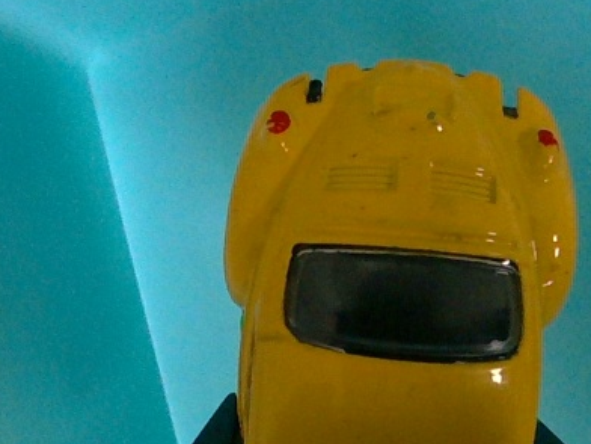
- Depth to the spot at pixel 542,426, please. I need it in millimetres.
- 79 mm
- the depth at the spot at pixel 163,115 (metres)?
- 0.238 m
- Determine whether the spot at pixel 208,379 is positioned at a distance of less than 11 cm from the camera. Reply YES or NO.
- NO
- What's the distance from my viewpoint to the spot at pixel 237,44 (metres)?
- 0.233 m
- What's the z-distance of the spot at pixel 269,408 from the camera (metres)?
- 0.070 m
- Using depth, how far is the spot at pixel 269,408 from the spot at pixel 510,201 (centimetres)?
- 3.8 cm
